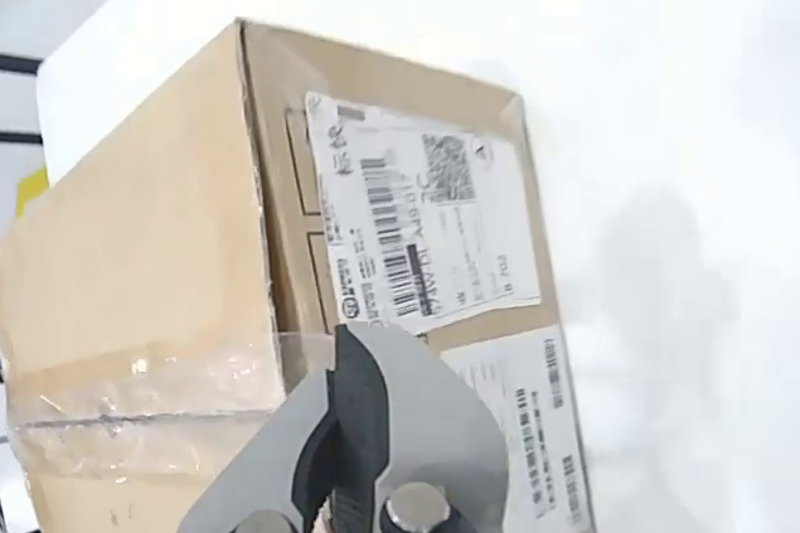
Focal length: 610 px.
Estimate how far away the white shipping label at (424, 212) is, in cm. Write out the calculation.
Real size ~ 7.9 cm
Edges: (410, 116), (442, 324)
Apparent size = sqrt((442 - 410)**2 + (324 - 116)**2) = 210 px
Depth = focal length * real size / apparent size = 610 * 7.9 / 210 = 22.9 cm
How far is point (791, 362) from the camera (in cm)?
23.7
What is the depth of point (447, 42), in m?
0.314
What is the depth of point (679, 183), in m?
0.253
